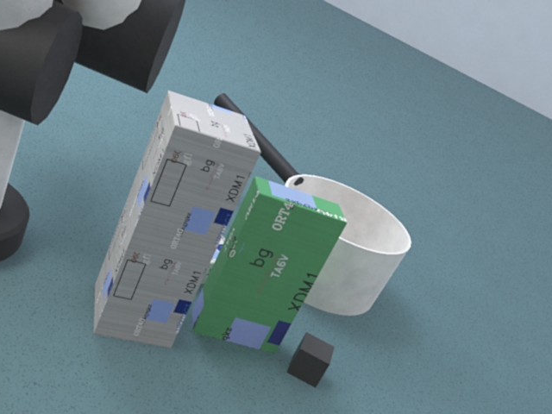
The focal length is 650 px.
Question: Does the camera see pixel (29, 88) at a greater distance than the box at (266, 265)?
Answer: no

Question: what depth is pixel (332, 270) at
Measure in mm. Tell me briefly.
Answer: Maybe 748 mm.

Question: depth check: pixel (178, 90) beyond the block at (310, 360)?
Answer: yes

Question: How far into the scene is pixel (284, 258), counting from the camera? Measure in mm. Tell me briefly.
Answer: Roughly 606 mm from the viewpoint.

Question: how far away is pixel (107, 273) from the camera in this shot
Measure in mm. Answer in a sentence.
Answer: I'd say 588 mm.

